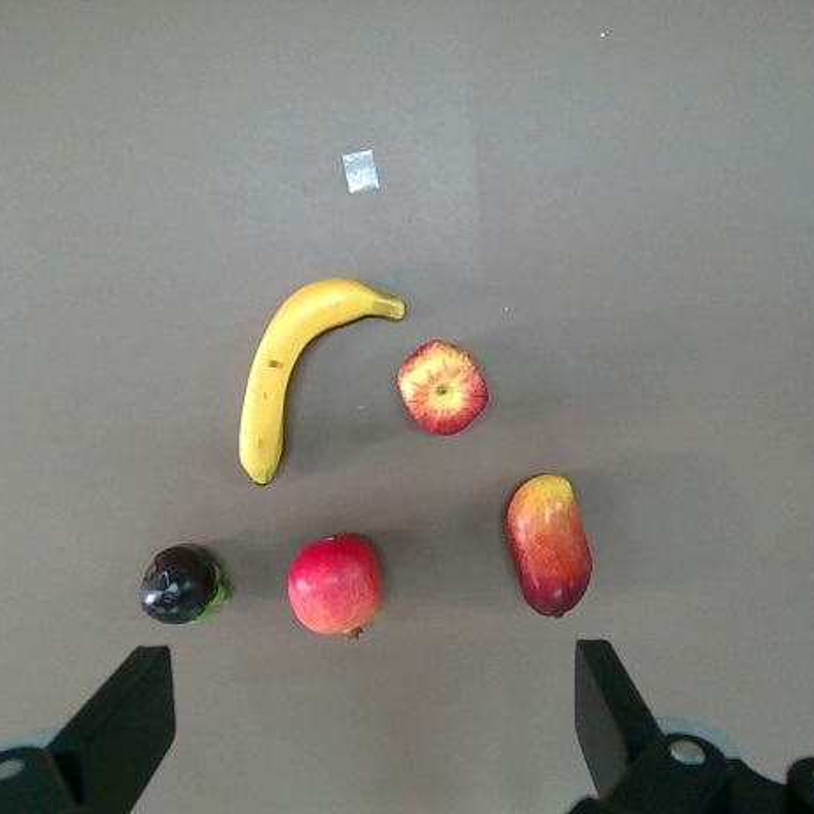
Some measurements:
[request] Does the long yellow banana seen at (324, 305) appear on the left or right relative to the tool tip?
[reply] left
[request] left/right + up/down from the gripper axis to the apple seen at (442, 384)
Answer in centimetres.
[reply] 2.5 centimetres right, then 4.3 centimetres up
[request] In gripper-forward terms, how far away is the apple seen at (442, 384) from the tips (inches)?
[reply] 13.9 inches
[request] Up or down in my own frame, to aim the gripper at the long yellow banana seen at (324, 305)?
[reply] up
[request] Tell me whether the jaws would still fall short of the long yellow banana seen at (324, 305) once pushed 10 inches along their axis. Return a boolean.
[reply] true
